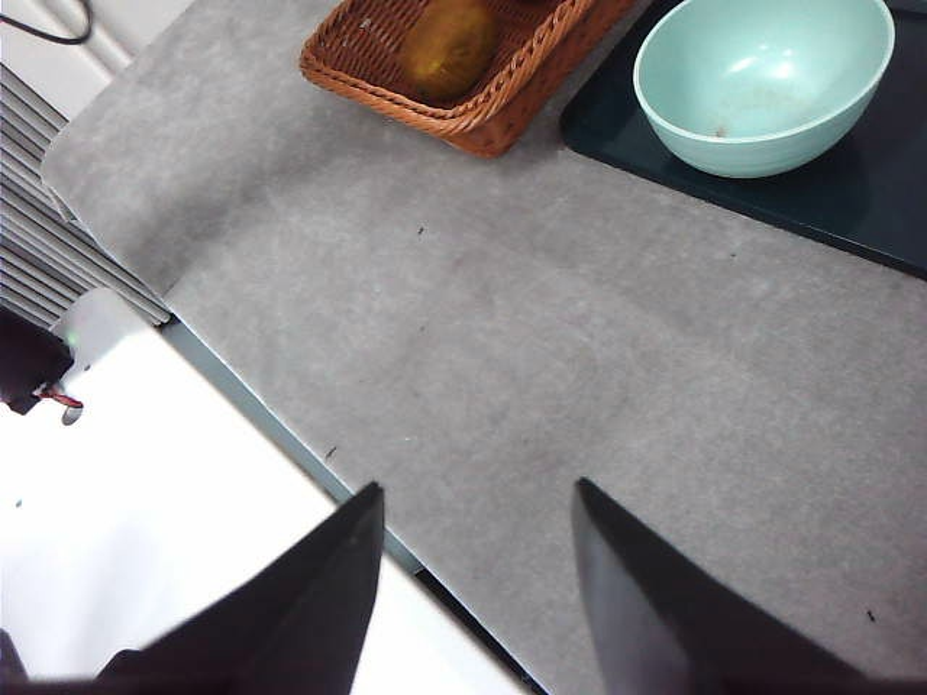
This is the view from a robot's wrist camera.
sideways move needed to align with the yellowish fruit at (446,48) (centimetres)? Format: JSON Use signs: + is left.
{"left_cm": 1.9}
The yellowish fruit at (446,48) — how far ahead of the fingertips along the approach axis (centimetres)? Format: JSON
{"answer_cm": 37.4}
